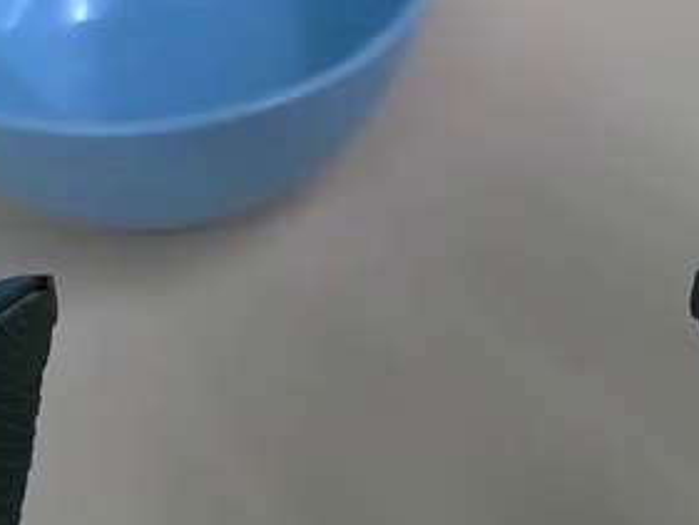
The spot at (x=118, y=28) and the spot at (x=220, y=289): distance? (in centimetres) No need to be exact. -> 10 cm.
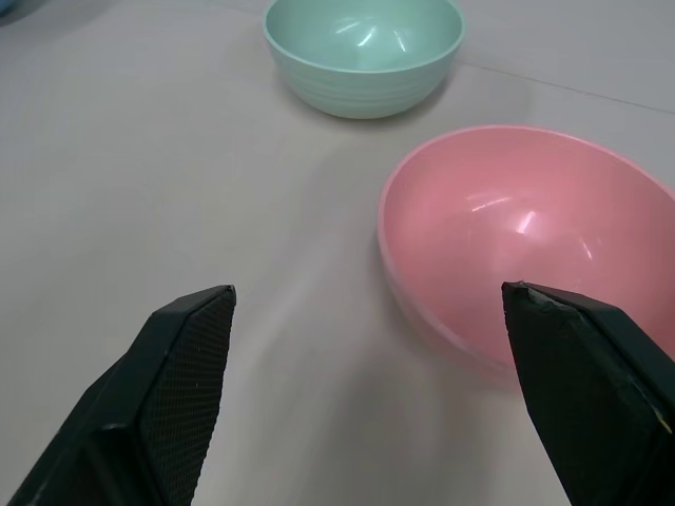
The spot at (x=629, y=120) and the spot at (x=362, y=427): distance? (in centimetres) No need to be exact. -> 31 cm.
